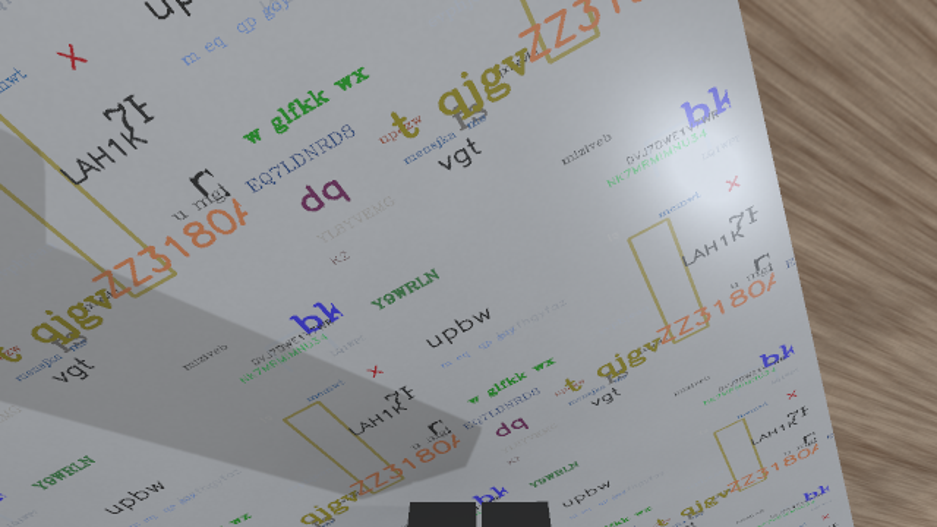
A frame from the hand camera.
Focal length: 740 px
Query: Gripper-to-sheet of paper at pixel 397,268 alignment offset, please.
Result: Just 1.2 cm left and 5.6 cm up.
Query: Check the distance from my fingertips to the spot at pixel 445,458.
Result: 1.4 cm away.
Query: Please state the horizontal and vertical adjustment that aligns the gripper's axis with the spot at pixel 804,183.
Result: 5.1 cm right and 6.5 cm up, roughly.
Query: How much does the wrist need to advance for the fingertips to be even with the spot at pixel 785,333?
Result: About 1.8 cm along the axis.
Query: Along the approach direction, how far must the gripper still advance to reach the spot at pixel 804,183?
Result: That'd be 0.7 cm.
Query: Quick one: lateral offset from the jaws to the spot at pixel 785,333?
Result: My estimate is 5.8 cm right.
